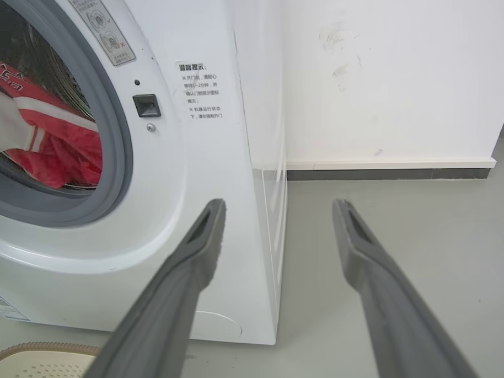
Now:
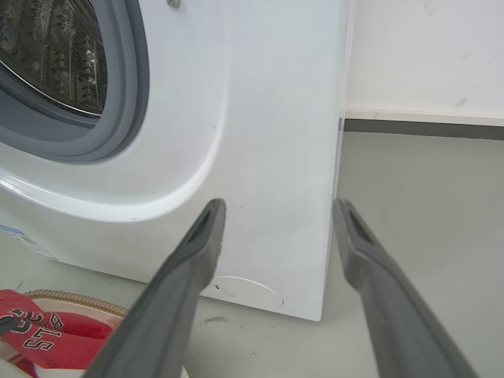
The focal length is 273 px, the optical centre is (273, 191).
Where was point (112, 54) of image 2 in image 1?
[108, 154]
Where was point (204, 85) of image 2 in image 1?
[171, 171]
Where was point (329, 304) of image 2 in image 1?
[284, 330]
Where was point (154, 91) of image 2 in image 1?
[136, 175]
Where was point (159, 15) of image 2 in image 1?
[143, 136]
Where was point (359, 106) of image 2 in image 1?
[300, 159]
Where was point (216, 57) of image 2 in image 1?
[179, 157]
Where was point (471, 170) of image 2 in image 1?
[392, 205]
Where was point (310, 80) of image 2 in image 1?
[235, 169]
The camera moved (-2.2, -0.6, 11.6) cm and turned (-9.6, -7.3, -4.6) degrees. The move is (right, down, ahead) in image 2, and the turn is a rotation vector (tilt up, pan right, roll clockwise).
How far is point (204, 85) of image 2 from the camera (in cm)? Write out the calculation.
Match in image 1: (171, 171)
Lens distortion: small
With the camera's turn undone = (171, 171) rotated by (9.6, 7.3, 4.6) degrees = (210, 119)
Shift in y = 119 − 85 = 34 px
Pixels from centre = 119 − 191 = -72 px
Depth = (focal length × move down − pixels from centre × move ahead) / shift = (273 × (-0.6) − (-72) × 11.6) / 34 = (-163.8 − (-835.2)) / 34 = 671.4 / 34 = 19.7 cm
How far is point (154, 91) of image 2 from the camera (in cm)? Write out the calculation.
Match in image 1: (136, 175)
Lens distortion: small
With the camera's turn undone = (136, 175) rotated by (9.6, 7.3, 4.6) degrees = (178, 121)
Shift in y = 121 − 91 = 30 px
Pixels from centre = 121 − 191 = -70 px
Depth = (focal length × move down − pixels from centre × move ahead) / shift = (273 × (-0.6) − (-70) × 11.6) / 30 = (-163.8 − (-812)) / 30 = 648.2 / 30 = 21.6 cm
